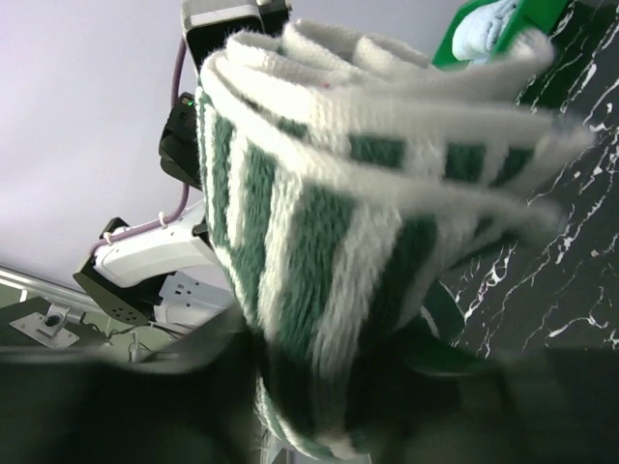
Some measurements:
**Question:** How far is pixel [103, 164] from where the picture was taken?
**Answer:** 72.6 centimetres or so.

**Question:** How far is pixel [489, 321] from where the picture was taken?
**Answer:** 39.9 centimetres or so.

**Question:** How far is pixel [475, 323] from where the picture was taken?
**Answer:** 41.9 centimetres or so.

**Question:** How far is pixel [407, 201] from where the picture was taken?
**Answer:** 6.7 centimetres or so.

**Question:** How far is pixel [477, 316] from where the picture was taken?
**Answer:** 42.1 centimetres or so.

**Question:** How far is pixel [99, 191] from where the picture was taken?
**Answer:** 74.1 centimetres or so.

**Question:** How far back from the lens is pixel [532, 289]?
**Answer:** I'd say 36.1 centimetres.

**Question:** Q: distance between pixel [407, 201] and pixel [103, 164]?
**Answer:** Estimated: 79.4 centimetres.

